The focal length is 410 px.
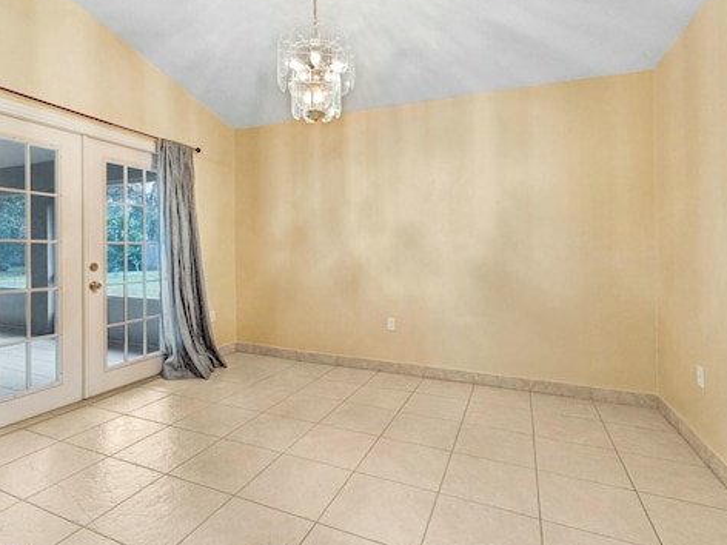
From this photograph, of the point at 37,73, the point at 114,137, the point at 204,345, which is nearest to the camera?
the point at 37,73

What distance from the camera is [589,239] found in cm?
338

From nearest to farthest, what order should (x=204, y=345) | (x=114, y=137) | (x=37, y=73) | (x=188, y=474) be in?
(x=188, y=474) → (x=37, y=73) → (x=114, y=137) → (x=204, y=345)

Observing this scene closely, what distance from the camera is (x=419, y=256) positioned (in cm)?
381

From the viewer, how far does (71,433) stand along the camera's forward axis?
8.17 feet

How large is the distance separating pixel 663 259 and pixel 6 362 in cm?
462

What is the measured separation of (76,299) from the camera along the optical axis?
2862mm

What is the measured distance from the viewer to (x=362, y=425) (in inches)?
111

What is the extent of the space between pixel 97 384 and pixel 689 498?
3.76 meters

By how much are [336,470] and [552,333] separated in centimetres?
217

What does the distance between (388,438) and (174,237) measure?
2.47 meters

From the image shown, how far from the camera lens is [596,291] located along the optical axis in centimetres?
339

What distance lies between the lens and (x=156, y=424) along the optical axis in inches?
106

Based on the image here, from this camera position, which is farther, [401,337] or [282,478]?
[401,337]

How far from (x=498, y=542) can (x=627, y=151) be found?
2887 millimetres

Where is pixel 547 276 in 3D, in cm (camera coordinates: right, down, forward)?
(145, 2, 349)

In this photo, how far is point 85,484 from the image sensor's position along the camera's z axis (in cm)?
196

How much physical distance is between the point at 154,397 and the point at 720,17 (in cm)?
435

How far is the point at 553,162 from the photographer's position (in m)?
3.42

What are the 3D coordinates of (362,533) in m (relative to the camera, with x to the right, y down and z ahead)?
(-0.02, 1.09, 1.76)

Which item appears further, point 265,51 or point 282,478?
point 265,51

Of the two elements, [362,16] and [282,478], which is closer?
[282,478]

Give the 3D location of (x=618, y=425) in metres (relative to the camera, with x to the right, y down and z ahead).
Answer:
(1.68, 1.02, 3.00)
